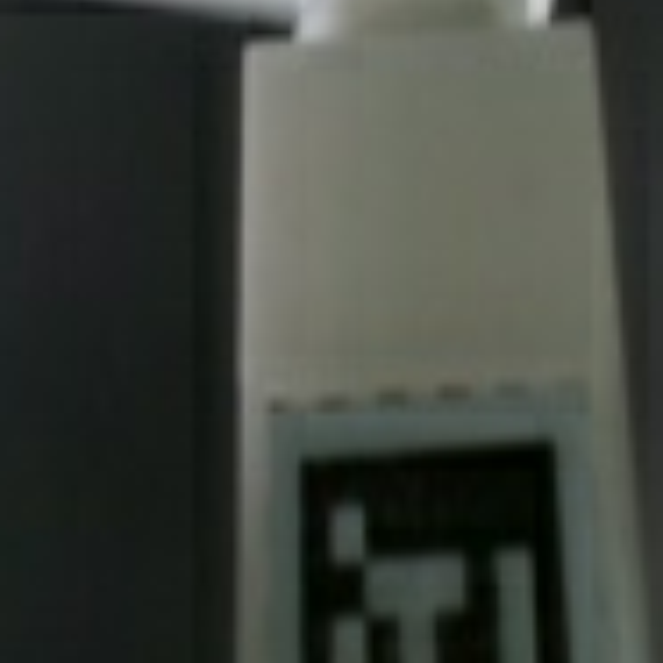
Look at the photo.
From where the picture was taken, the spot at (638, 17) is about 28.7 centimeters away.
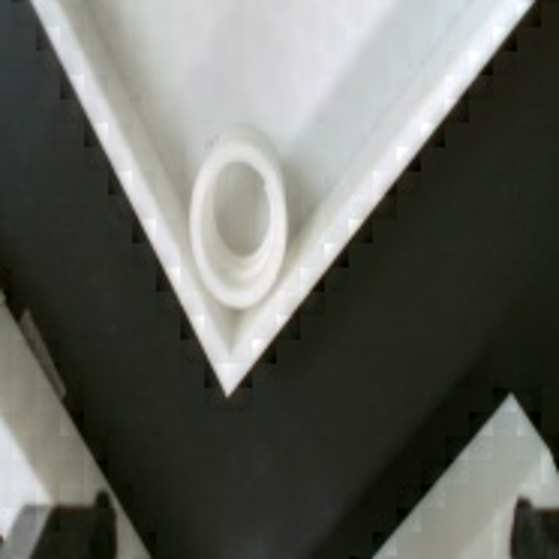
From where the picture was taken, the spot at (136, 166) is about 14.3 centimeters away.
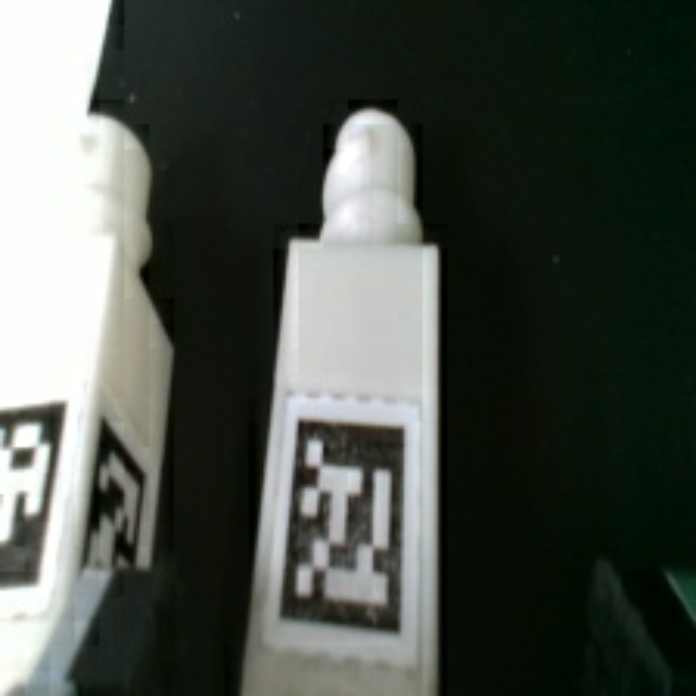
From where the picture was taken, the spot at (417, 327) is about 9.2 centimeters away.
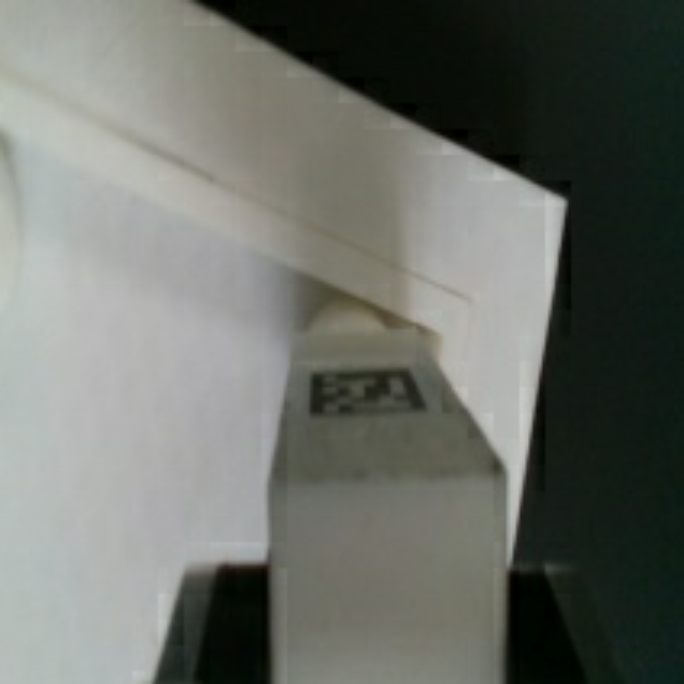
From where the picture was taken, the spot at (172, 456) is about 15.7 centimeters away.
